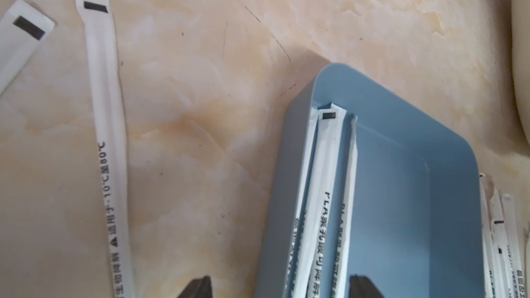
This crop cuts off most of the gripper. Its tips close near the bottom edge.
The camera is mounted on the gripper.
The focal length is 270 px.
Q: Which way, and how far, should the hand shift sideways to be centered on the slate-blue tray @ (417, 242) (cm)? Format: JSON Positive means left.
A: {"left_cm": -12.2}
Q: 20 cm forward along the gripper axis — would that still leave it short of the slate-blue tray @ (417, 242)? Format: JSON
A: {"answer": false}
